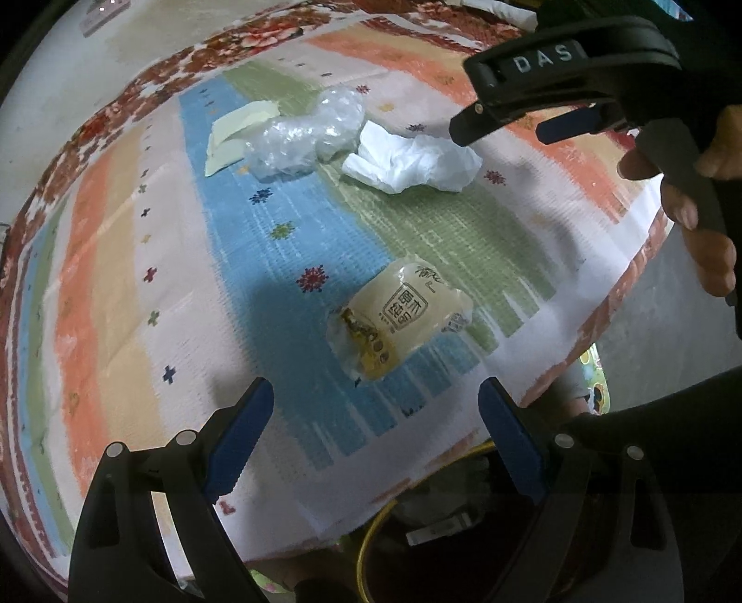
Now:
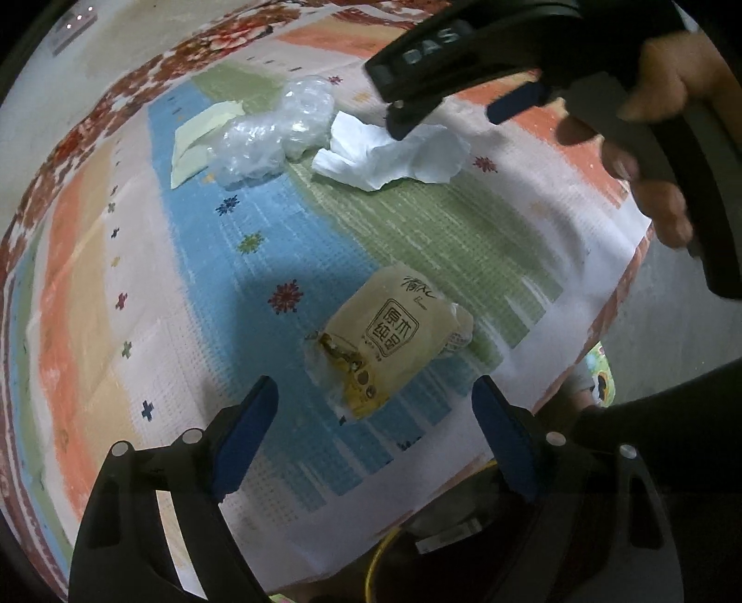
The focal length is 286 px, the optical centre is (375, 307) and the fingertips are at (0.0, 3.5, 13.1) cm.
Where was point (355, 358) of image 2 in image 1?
[371, 331]
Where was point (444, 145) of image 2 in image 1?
[460, 158]
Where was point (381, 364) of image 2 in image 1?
[394, 336]
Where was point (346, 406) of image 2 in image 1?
[361, 370]
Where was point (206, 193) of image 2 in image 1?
[240, 183]
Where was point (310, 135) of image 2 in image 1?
[341, 140]
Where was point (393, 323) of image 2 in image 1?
[406, 303]
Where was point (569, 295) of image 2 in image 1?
[562, 296]
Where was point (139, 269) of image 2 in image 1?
[171, 247]
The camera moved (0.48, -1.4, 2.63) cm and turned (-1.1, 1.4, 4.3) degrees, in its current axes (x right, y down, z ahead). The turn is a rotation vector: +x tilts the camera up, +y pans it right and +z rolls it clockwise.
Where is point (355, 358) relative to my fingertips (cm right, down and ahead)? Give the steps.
Match in image 1: (371, 331)
Lens distortion: small
With the camera's turn undone = (371, 331) rotated by (1.1, -1.4, -4.3) degrees = (366, 326)
Disparity in y = 326 - 358 = -32 px
Pixels from centre = 326 - 307 = 19 px
Depth = (focal length * move down - pixels from centre * move ahead) / disparity = (286 * (-1.4) - 19 * 2.63) / (-32) = (-400.4 - 49.97) / (-32) = -450.37 / (-32) = 14.1 cm
Right of the camera = (x - centre x) * depth / focal length = (355 - 375) * 14.1 / 286 = -1.0 cm
Down from the camera = (y - centre y) * depth / focal length = (358 - 307) * 14.1 / 286 = 2.5 cm
Offset = (right, down, depth) - fingertips = (-1.0, 2.5, 14.1) - (0.0, 3.5, 13.1) = (-1.0, -1.0, 1.0) cm
Between the fingers? maybe
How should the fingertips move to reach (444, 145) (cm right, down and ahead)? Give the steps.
Match in image 1: (460, 158)
Lens distortion: too large to triangulate
Estimated depth ~ 18.6 cm
Right of the camera ~ 5.2 cm
Down from the camera ~ -12.2 cm
Offset = (right, down, depth) - fingertips = (5.2, -12.2, 18.6) - (0.0, 3.5, 13.1) = (5.2, -15.7, 5.5) cm
Between the fingers? no
